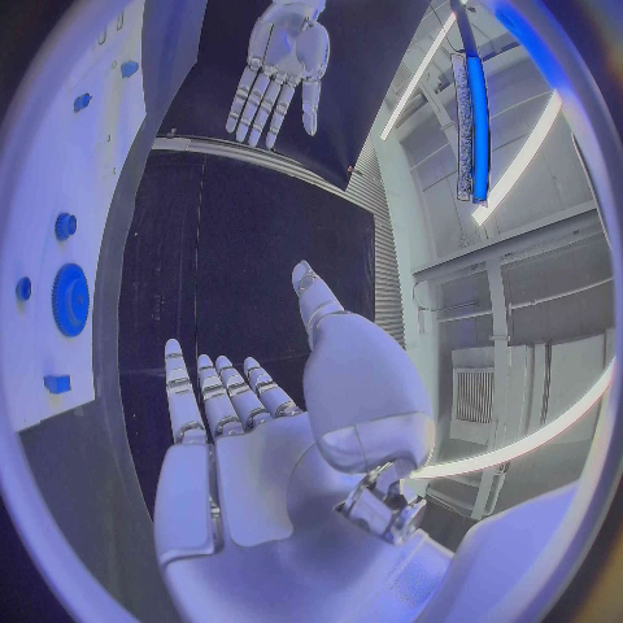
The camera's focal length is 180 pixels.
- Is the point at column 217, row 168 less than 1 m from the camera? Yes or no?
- yes
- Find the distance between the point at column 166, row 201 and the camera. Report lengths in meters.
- 0.579 m
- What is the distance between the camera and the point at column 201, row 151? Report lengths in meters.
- 0.620 m
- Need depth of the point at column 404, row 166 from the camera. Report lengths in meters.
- 1.948 m
